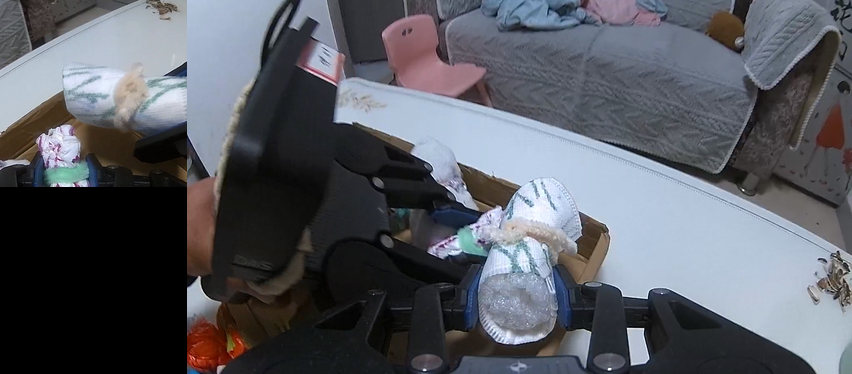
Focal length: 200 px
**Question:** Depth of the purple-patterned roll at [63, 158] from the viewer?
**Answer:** About 5.0in

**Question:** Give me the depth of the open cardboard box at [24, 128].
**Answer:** About 6.2in

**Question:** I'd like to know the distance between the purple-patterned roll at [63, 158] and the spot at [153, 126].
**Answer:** About 2.5in

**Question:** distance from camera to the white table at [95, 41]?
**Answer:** About 12.4in

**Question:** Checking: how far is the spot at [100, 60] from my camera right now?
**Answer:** About 11.0in

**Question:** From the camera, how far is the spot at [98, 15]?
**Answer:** About 57.3in

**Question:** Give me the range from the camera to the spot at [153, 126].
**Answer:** About 3.8in

